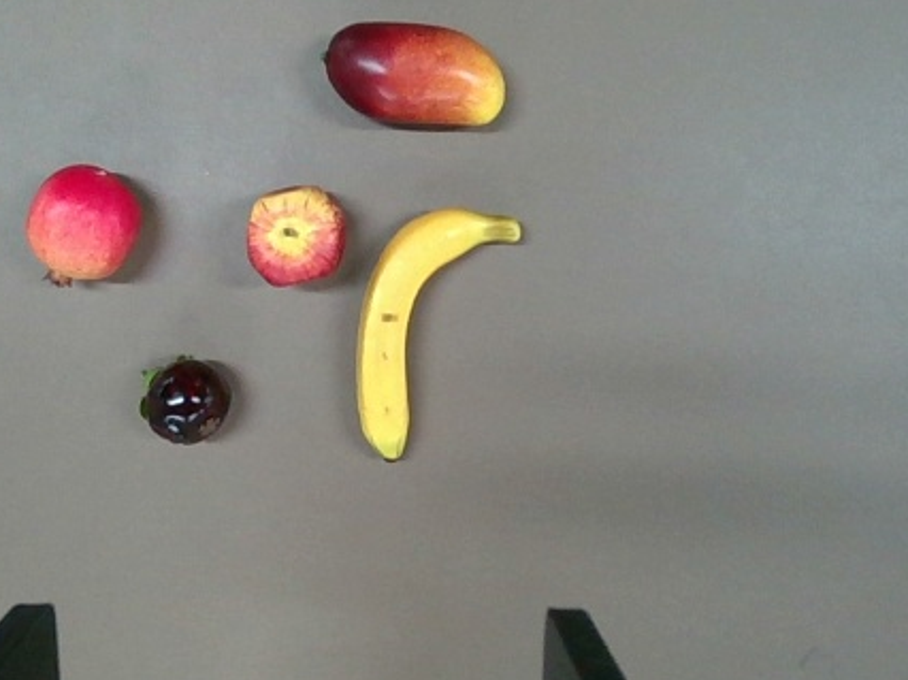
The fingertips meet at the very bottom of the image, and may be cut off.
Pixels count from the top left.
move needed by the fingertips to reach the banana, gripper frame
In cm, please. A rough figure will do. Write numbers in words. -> Seven centimetres right, nine centimetres up, forty-one centimetres forward
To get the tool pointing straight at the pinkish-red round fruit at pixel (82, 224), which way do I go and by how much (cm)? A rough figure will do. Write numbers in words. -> Seventeen centimetres left, ten centimetres up
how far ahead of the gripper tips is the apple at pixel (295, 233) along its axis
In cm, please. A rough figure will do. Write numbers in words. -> Thirty-nine centimetres
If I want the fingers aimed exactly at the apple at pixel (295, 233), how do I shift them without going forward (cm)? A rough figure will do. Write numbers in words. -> Three centimetres left, ten centimetres up
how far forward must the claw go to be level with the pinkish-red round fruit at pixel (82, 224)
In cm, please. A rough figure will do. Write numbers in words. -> Thirty-nine centimetres
